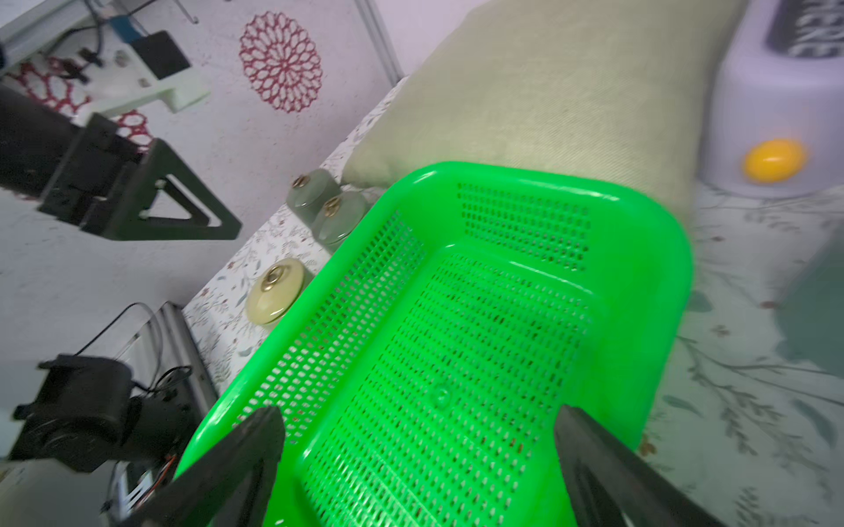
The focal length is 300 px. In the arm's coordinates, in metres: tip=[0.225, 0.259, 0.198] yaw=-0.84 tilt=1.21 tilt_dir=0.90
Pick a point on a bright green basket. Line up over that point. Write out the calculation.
Bright green basket: at (493, 304)
Where the gripper would land: (520, 488)
Error right in the picture ~ 0.006 m (as if seen from straight overhead; perspective puts the point's pixel left of the landing spot)
Error up in the picture ~ 0.148 m
Picture right, in the arm's axes = (cos(yaw), sin(yaw)) = (cos(-0.84), sin(-0.84)) = (0.667, -0.745)
Picture up, in the arm's axes = (-sin(yaw), cos(yaw)) = (0.745, 0.667)
Move = error right * picture right + error up * picture up = 0.006 * (0.667, -0.745) + 0.148 * (0.745, 0.667) = (0.114, 0.094) m
New position = tip + move = (0.225, 0.259) + (0.114, 0.094) = (0.339, 0.353) m
Distance to move = sqrt(0.114**2 + 0.094**2) = 0.148 m
Lined up before the move (within 0.02 m)? 0.148 >= 0.02, so no
